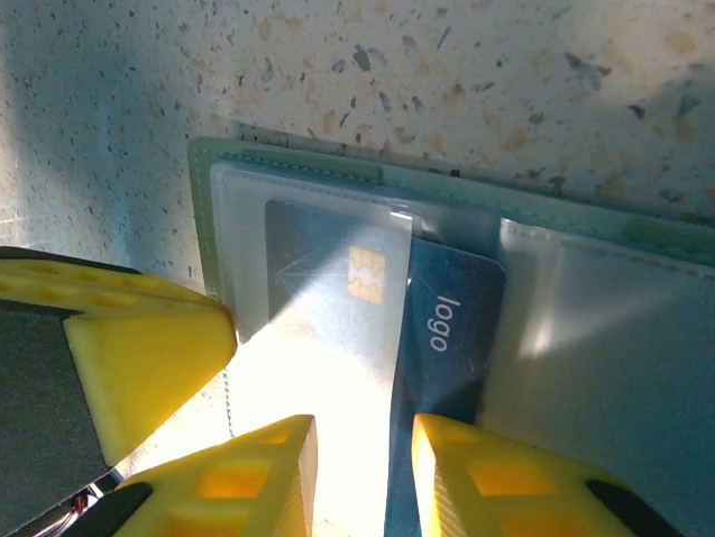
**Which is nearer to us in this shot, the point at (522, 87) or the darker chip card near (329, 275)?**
the point at (522, 87)

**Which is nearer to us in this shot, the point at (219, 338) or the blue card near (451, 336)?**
the blue card near (451, 336)

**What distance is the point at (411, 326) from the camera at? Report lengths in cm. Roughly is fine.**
about 9 cm

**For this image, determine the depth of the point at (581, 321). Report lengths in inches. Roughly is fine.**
about 3 in

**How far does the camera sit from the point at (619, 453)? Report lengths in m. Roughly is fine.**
about 0.07 m

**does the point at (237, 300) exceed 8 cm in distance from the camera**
yes

